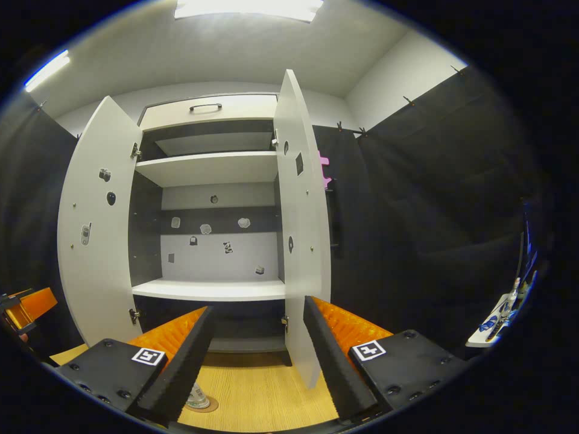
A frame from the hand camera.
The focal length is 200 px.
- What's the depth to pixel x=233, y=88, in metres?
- About 1.657 m.
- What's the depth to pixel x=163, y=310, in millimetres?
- About 602 mm.
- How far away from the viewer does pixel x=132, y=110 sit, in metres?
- It's about 1.280 m away.
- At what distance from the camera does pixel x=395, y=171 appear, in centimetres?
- Somewhere near 105.2 cm.
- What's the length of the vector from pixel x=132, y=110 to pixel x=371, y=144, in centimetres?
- That's roughly 237.9 cm.
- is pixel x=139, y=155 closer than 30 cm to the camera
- nope
